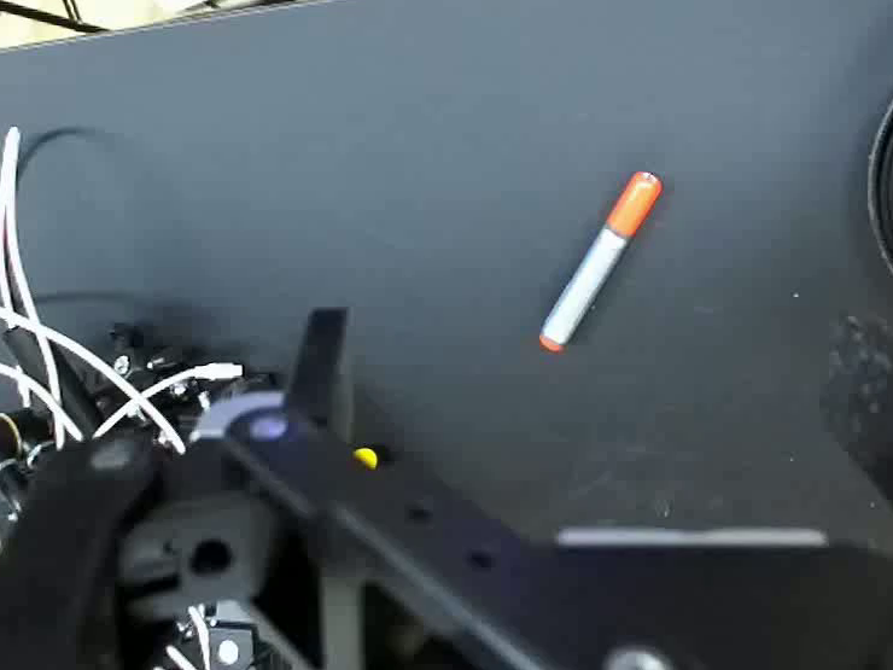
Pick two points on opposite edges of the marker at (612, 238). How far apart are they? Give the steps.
Physical span ~ 13.1 cm
Endpoints: (547, 347), (652, 174)
Apparent span = sqrt((652 - 547)**2 + (347 - 174)**2) = 202 px
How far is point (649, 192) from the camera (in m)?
0.52
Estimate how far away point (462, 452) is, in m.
0.64
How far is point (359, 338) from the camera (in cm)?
63.2
